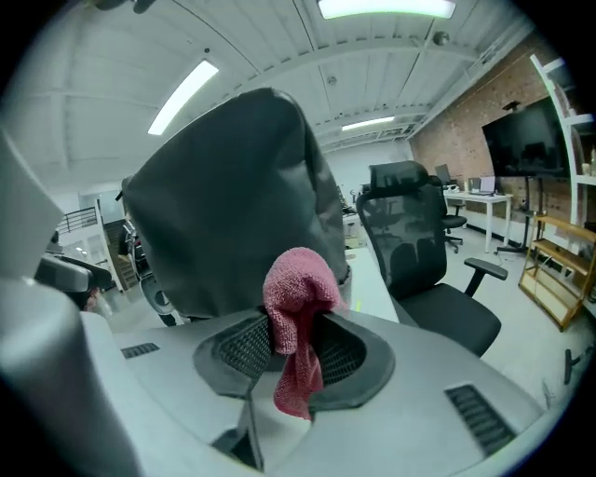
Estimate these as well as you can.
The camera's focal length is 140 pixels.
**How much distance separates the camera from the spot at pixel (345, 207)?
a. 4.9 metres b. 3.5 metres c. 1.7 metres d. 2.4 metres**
c

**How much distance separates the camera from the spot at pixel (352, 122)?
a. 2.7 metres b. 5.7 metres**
a

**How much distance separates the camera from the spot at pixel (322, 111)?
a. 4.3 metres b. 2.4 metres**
b

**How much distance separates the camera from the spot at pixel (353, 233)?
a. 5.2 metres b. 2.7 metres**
b

